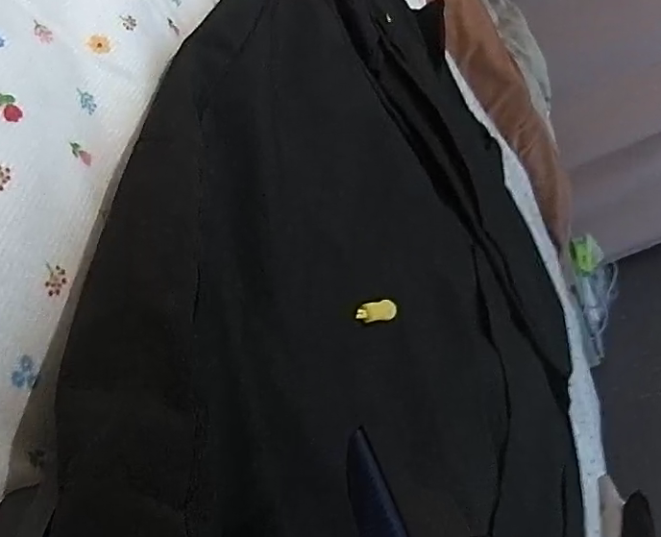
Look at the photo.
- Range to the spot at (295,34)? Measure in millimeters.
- 271 mm
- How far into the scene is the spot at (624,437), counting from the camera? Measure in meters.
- 1.69 m
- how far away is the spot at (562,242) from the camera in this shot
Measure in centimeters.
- 112 cm
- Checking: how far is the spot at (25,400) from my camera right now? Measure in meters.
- 0.10 m
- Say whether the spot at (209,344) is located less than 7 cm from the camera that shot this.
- No
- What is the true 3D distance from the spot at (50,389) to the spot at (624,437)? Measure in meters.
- 1.96 m
